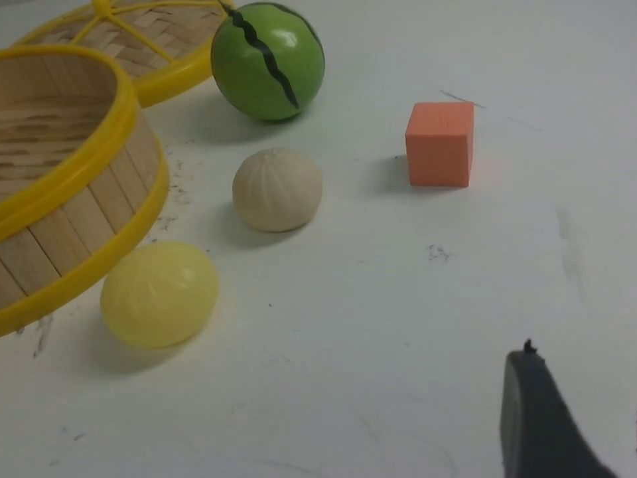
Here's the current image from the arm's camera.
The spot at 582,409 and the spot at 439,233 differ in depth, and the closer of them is the spot at 582,409.
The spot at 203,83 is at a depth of 50.1 centimetres.
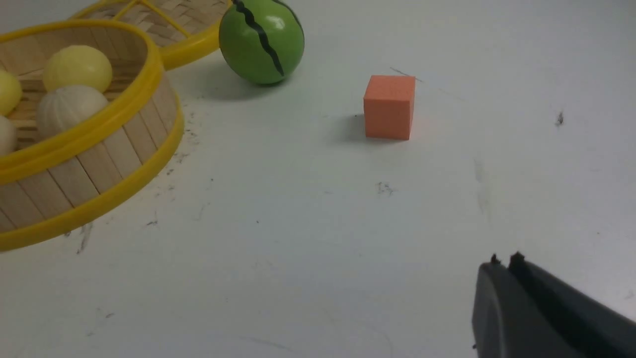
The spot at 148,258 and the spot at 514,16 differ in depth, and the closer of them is the spot at 148,258.
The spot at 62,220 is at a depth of 31.4 centimetres.
